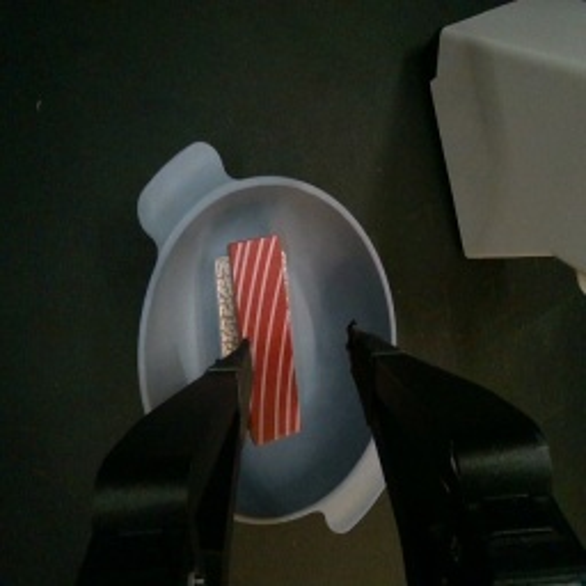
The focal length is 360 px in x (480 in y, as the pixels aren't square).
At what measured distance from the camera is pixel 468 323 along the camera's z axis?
0.822 feet

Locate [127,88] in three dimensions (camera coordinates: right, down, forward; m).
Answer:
(-0.093, -0.086, 0.197)

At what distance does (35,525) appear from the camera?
0.655ft

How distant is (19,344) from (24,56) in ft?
0.376

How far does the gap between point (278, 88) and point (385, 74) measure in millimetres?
70

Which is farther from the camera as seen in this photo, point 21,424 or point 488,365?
point 488,365

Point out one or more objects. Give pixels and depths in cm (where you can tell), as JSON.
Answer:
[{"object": "bowl", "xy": [184, 184], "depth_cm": 15.5}, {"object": "salmon sushi", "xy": [268, 333]}]

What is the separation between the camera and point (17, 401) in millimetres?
195

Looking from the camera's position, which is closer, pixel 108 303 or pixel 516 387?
pixel 108 303

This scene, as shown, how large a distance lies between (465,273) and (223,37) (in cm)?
19.3

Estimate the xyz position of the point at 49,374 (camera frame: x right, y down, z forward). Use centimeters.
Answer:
(-13.6, 3.3, 19.7)

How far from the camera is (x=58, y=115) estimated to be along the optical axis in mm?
191

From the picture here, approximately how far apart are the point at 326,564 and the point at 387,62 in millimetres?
248

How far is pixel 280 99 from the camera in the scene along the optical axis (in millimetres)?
215

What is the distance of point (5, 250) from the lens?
190 millimetres

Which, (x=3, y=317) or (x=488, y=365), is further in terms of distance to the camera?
(x=488, y=365)

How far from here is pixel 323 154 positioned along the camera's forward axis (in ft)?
0.730

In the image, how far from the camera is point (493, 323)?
0.836 feet
